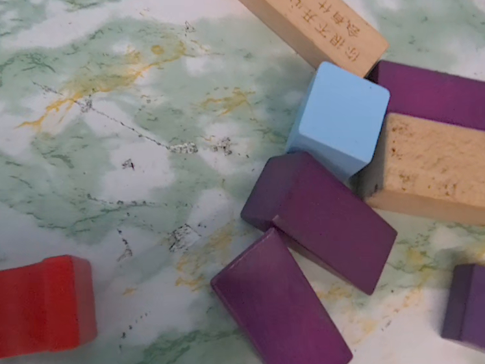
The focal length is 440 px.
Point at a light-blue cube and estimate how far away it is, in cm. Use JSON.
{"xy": [336, 131], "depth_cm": 16.5}
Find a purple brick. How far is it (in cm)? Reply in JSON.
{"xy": [262, 288], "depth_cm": 16.0}
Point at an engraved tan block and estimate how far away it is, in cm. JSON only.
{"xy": [310, 17], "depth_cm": 18.9}
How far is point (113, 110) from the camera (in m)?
0.18
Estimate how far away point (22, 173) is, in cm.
17.5
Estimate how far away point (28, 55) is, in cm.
18.3
